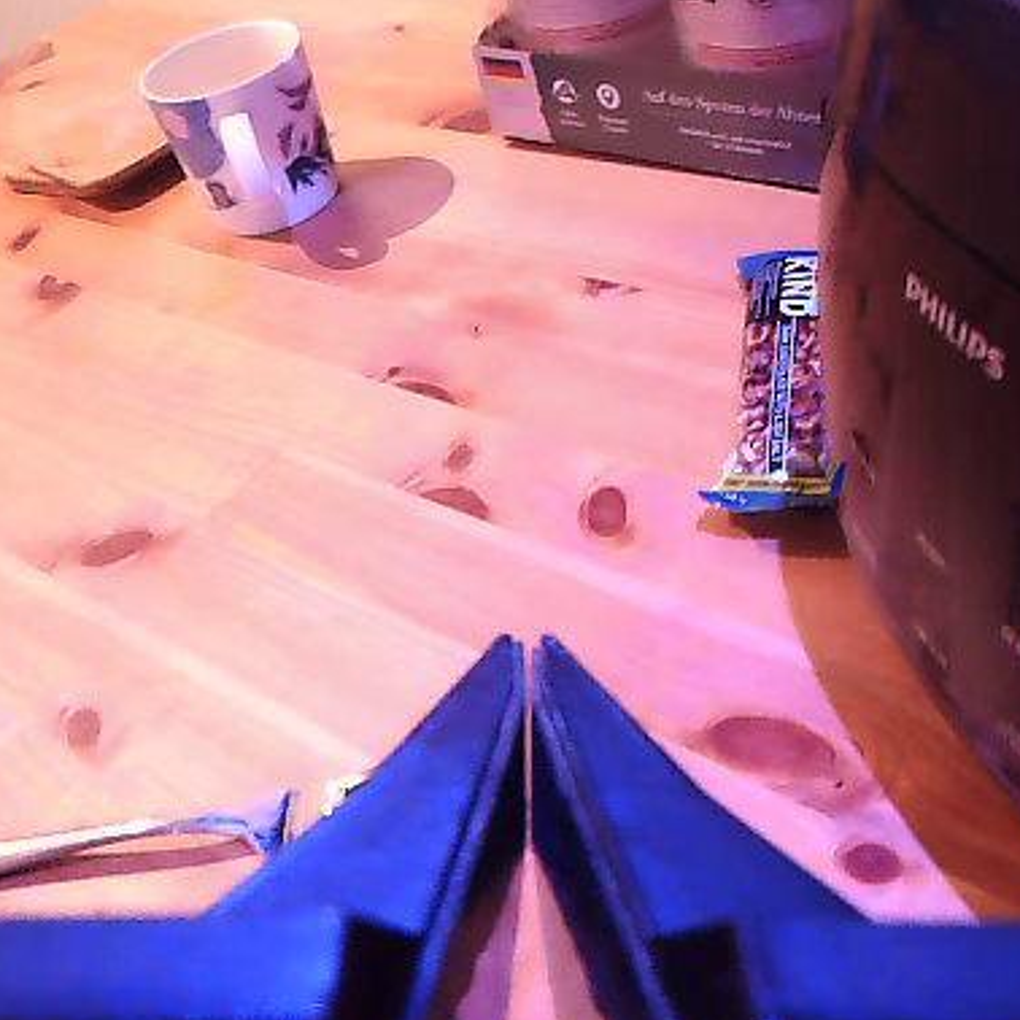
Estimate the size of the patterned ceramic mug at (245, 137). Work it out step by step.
True span ≈ 11.1 cm
Opposite edges: (210, 31), (277, 231)
Span in the image = √((277 − 210)² + (231 − 31)²) = 211 px
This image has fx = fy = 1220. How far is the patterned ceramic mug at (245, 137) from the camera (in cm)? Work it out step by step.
Depth = focal length × true span / span in the image = 1220 × 11.1 / 211 = 64.2 cm
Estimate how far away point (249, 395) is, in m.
0.535
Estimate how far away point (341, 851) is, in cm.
8.6
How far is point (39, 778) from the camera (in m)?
0.398
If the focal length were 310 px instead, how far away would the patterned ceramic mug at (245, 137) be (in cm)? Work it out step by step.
Depth = focal length × true span / span in the image = 310 × 11.1 / 211 = 16.3 cm
